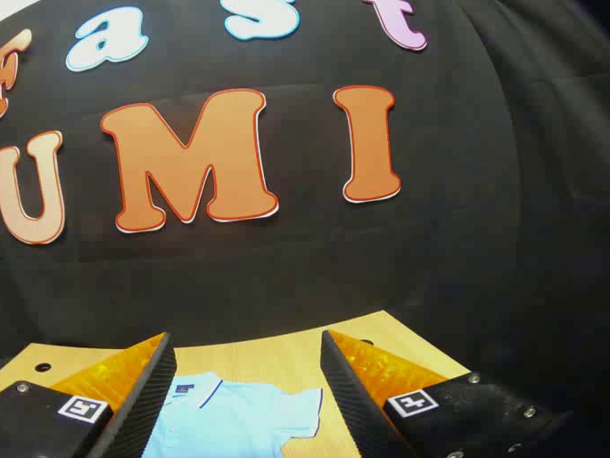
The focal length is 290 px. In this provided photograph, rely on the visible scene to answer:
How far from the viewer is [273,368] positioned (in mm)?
569

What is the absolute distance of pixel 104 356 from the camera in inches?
21.90

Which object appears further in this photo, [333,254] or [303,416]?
[333,254]

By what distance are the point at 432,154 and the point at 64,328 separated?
1.163 meters

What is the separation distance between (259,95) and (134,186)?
1.159 ft

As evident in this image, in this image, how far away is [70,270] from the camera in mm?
521

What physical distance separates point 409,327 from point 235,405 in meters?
0.629

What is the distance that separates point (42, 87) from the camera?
1.322 ft

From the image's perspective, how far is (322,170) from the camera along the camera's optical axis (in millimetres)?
632

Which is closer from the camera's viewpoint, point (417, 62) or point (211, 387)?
point (211, 387)

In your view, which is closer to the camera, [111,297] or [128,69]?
[128,69]

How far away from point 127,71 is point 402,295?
3.263ft

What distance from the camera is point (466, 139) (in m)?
0.744

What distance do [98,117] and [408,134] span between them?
0.761m

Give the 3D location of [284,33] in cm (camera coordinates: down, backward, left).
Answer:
(-53.2, -54.3, 1.9)

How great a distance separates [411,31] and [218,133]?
70.3 centimetres

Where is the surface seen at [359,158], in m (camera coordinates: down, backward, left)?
(-0.184, -0.649, -0.135)

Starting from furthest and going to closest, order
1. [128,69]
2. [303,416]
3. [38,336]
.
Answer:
[38,336]
[128,69]
[303,416]

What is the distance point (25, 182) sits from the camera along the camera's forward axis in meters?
0.445

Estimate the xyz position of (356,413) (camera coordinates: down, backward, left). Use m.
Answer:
(0.082, -0.090, -0.025)

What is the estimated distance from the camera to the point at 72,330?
553 mm

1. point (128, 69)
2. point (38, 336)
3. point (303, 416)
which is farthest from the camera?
point (38, 336)

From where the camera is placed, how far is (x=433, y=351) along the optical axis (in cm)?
54.1
